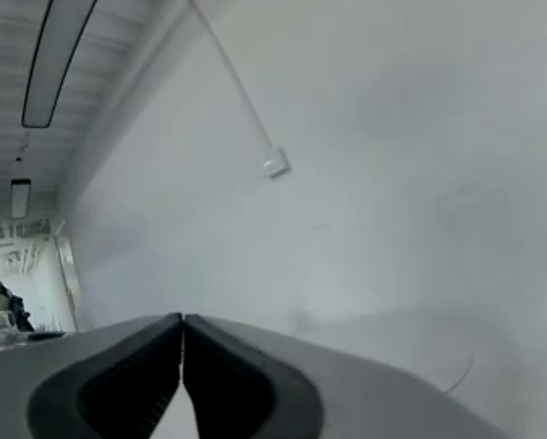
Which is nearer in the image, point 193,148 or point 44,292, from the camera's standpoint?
point 193,148

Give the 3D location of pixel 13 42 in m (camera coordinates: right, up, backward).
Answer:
(-1.392, 1.022, -0.641)

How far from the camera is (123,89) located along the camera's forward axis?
130.2cm

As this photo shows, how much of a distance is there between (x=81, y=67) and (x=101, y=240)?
1443 millimetres

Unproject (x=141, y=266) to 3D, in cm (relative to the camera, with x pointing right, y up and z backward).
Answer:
(-84.5, -33.3, -144.3)

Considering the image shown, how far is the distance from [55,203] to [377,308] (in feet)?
12.293

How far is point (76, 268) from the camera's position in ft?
7.387

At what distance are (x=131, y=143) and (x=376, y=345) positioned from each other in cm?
161.6

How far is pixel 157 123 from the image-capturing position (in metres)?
1.168

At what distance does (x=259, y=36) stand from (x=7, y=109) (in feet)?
6.238

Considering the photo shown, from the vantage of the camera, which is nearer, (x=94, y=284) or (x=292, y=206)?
(x=292, y=206)

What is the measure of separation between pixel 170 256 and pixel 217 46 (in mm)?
1100

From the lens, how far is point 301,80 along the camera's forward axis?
781 millimetres

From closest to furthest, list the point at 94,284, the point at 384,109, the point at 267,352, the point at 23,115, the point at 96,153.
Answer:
the point at 267,352
the point at 384,109
the point at 23,115
the point at 96,153
the point at 94,284

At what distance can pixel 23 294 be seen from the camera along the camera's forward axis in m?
3.090

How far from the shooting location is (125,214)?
1.469m

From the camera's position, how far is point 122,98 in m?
1.329

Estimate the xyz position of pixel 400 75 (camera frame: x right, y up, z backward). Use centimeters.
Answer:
(38.8, 38.9, -64.4)

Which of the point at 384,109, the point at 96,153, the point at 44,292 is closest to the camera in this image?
the point at 384,109

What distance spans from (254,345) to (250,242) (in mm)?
909

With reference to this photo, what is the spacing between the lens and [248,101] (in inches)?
34.96

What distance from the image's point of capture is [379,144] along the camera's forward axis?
2.344 ft

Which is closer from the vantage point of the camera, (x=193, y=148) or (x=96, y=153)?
(x=193, y=148)
